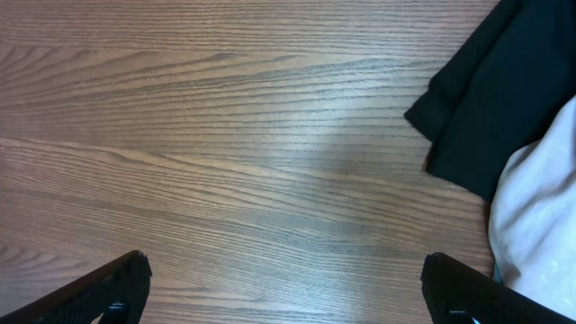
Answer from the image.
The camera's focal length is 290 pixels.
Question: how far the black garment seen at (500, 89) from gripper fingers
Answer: Something like 0.263 meters.

